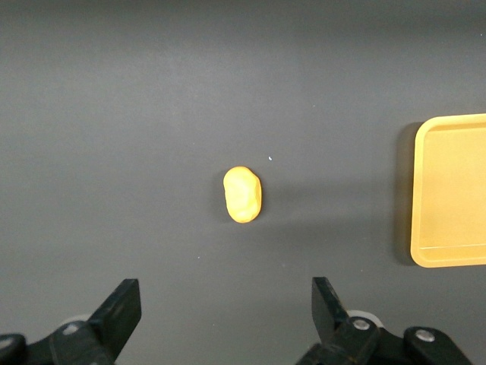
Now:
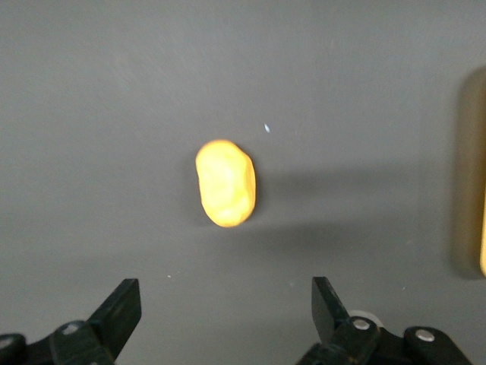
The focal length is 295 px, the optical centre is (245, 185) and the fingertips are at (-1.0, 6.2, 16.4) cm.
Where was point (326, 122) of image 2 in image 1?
[310, 155]
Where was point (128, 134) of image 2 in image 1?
[177, 159]
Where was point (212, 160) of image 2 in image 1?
[234, 179]
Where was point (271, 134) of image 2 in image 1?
[273, 162]
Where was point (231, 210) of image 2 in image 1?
[246, 212]
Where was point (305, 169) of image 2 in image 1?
[295, 186]
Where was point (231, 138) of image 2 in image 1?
[247, 164]
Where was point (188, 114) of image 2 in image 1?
[218, 147]
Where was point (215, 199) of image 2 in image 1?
[235, 204]
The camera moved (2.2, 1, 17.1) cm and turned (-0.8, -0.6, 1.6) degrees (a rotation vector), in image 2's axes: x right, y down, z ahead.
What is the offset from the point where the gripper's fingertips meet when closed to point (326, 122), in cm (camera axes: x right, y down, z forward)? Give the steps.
Same point in image 1: (310, 155)
Lens distortion: small
Corrected for the turn = (310, 155) rotated by (0.8, 0.6, -1.6) degrees = (312, 149)
Shift in y = 149 - 122 = 27 px
Pixels from centre = 149 - 185 = -36 px
Depth = (focal length * move down - pixels from centre * move ahead) / shift = (295 * 1 - (-36) * 17.1) / 27 = (295 - (-615.6)) / 27 = 910.6 / 27 = 33.7 cm
Right of the camera = (x - centre x) * depth / focal length = (326 - 245) * 33.7 / 295 = 9.3 cm
Down from the camera = (y - centre y) * depth / focal length = (122 - 185) * 33.7 / 295 = -7.2 cm
From the fingertips = (right, down, depth) - fingertips = (9.3, -7.2, 33.7) - (-1.0, 6.2, 16.4) = (10.3, -13.4, 17.3) cm
If I closed now, would that point be between the fingertips? no
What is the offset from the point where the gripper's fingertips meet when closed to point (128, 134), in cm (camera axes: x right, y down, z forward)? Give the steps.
Same point in image 1: (177, 159)
Lens distortion: small
Corrected for the turn = (177, 159) rotated by (0.8, 0.6, -1.6) degrees = (179, 157)
Shift in x = 179 - 128 = 51 px
Pixels from centre = 179 - 245 = -66 px
Depth = (focal length * move right - pixels from centre * move ahead) / shift = (295 * 2.2 - (-66) * 17.1) / 51 = (649 - (-1128.6)) / 51 = 1777.6 / 51 = 34.9 cm
Right of the camera = (x - centre x) * depth / focal length = (128 - 245) * 34.9 / 295 = -13.8 cm
Down from the camera = (y - centre y) * depth / focal length = (134 - 185) * 34.9 / 295 = -6.0 cm
From the fingertips = (right, down, depth) - fingertips = (-13.8, -6.0, 34.9) - (-1.0, 6.2, 16.4) = (-12.8, -12.2, 18.5) cm
If I closed now, would that point be between the fingertips? no
